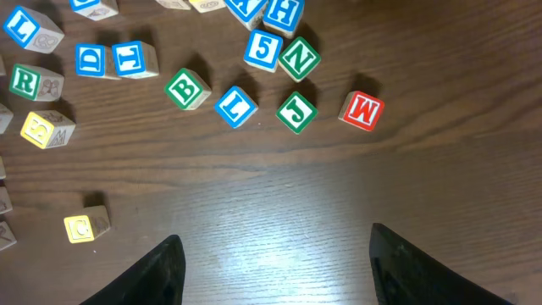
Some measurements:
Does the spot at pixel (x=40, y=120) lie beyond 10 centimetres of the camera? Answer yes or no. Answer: yes
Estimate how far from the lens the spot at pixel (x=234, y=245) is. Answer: 32.2 centimetres
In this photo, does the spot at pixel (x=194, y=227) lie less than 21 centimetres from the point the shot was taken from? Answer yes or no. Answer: no
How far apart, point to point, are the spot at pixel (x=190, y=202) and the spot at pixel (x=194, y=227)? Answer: 3.1 centimetres
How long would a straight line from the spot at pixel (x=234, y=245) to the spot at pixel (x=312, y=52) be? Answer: 22.8 centimetres
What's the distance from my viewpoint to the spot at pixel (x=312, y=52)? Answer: 25.1 centimetres
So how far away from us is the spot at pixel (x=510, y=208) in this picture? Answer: 28.9 centimetres
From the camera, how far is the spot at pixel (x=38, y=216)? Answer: 33.7 centimetres
